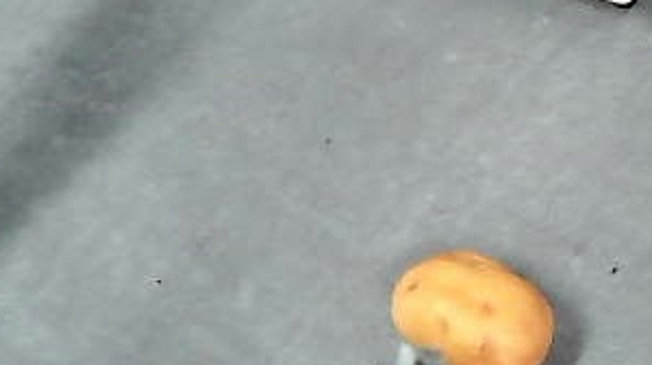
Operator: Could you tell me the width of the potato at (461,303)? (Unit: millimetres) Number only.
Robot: 59
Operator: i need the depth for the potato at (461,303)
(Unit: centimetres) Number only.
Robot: 50.9
